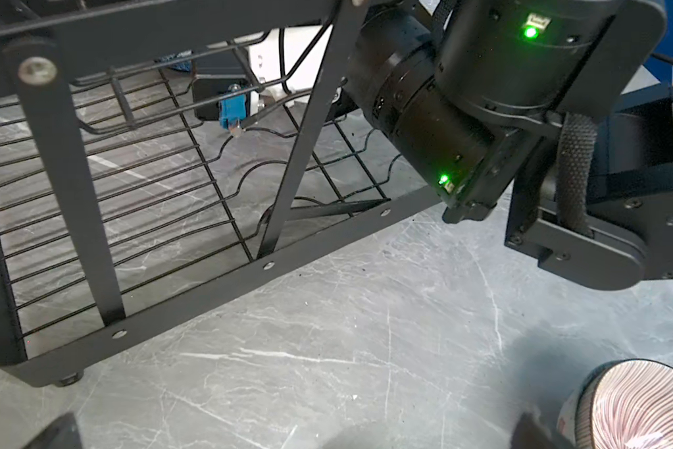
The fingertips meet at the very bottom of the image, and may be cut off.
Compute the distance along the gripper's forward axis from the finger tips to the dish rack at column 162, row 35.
Approx. 6.3 centimetres
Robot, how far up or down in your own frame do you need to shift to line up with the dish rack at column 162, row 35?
6.8 centimetres up
